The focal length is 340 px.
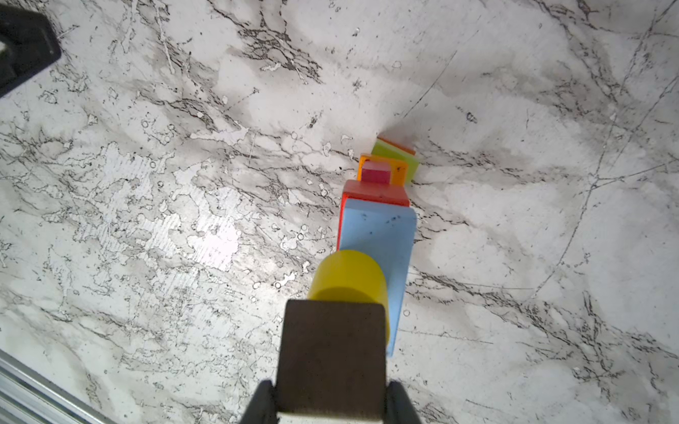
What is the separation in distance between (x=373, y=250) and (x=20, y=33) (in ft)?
0.477

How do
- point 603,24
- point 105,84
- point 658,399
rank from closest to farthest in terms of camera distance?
point 603,24 < point 105,84 < point 658,399

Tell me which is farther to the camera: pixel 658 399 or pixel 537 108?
pixel 658 399

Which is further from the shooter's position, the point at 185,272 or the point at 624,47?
the point at 185,272

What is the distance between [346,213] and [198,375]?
279 millimetres

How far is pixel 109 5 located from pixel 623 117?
1.241 feet

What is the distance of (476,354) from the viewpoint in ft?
0.959

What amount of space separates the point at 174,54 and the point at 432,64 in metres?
0.192

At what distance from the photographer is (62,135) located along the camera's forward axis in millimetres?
280

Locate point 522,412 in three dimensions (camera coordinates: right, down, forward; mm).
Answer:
(159, 163, 302)

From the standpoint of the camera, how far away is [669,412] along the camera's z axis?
0.288 metres

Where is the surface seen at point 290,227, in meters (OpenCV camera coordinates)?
(-0.041, 0.012, 0.281)

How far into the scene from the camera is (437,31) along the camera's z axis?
0.235 metres

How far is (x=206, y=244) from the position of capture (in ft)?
0.957

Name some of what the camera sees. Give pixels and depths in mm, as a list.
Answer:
- light blue block (379, 235): 134 mm
- dark brown block (332, 352): 96 mm

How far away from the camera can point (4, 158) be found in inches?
11.44

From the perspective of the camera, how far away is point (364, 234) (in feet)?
0.442

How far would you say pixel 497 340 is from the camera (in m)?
0.287
